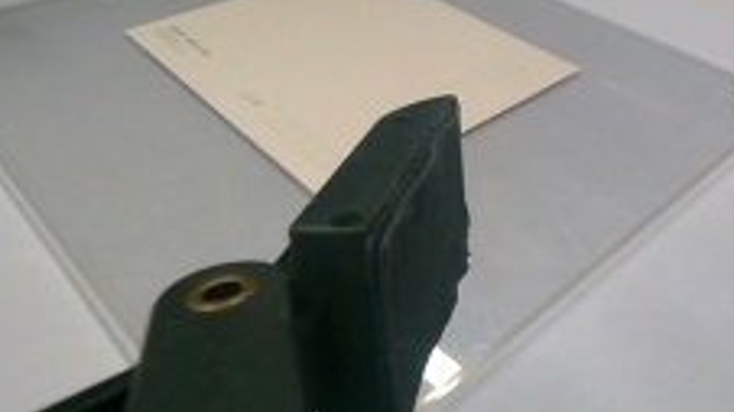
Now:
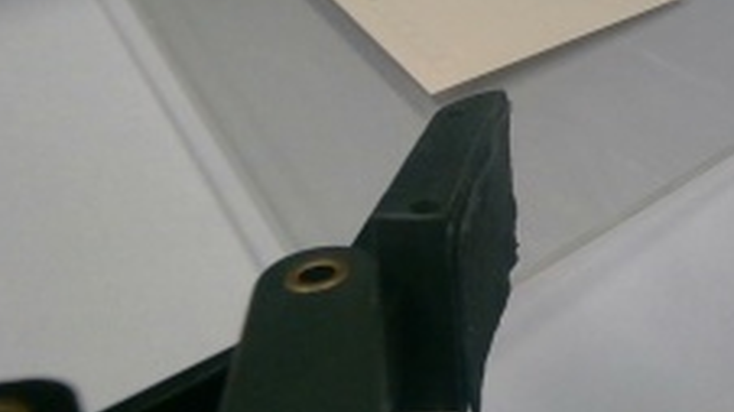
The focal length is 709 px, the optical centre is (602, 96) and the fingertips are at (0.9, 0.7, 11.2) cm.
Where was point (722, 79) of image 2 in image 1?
[615, 150]
